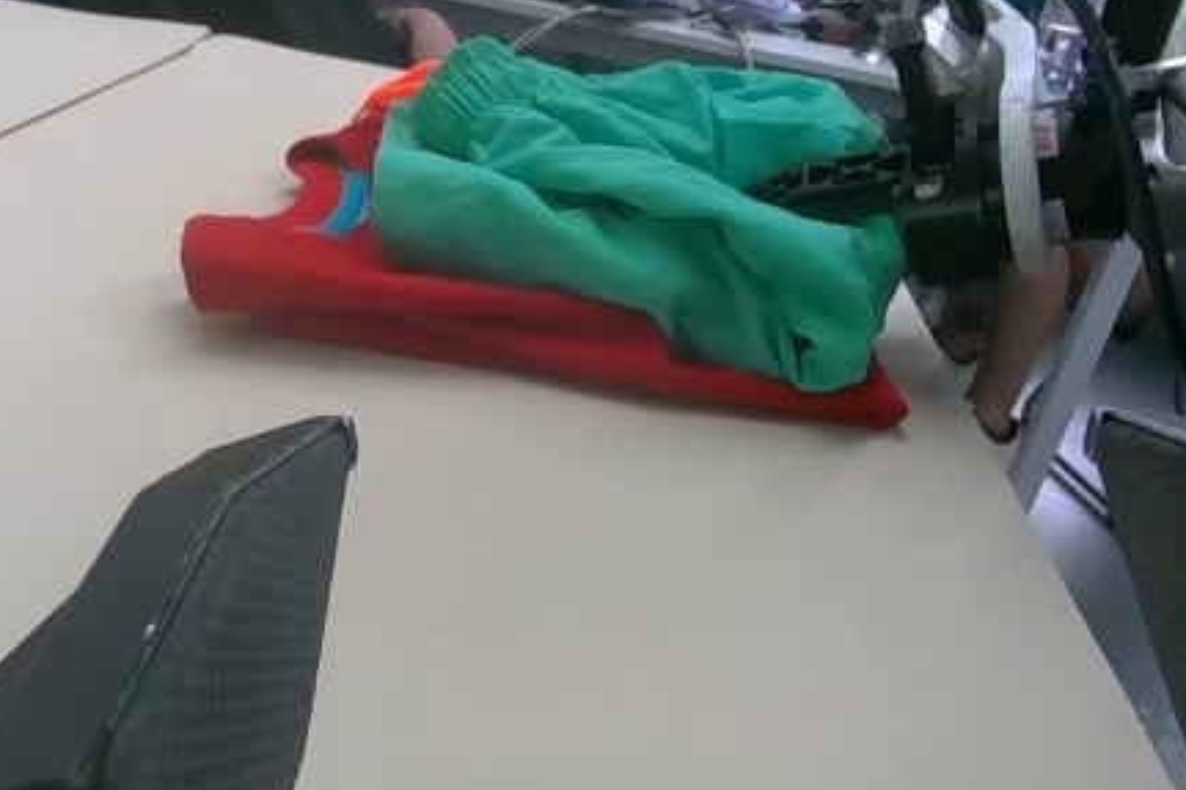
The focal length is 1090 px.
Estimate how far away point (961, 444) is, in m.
0.359
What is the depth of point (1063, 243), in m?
0.351
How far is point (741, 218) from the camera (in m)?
0.336
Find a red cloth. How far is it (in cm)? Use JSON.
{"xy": [312, 279], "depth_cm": 32.2}
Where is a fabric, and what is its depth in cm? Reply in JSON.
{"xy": [532, 174], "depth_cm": 36.6}
